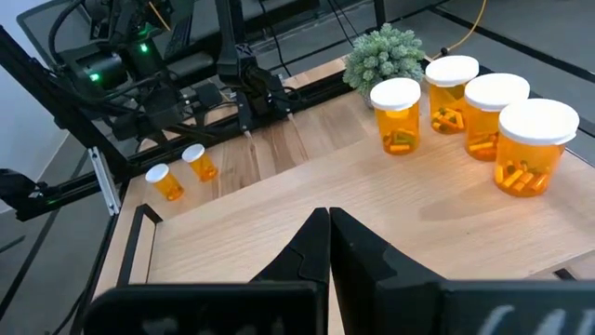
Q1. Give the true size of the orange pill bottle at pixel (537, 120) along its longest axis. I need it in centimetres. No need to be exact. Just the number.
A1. 8

